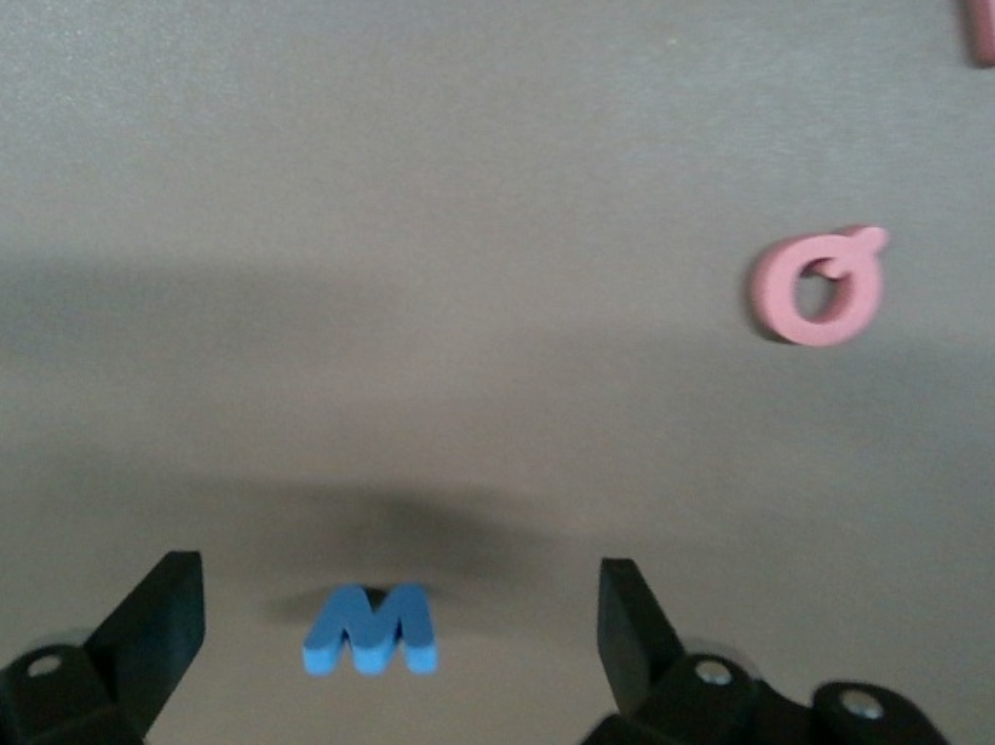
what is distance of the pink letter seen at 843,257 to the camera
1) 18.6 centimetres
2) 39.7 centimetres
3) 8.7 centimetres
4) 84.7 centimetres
1)
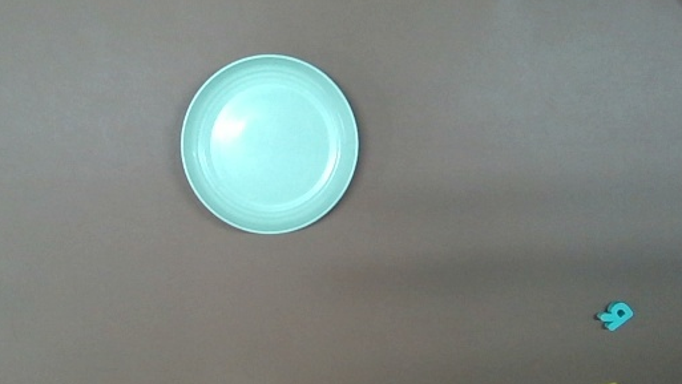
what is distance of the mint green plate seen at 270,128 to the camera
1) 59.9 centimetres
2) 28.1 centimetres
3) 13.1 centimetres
1)
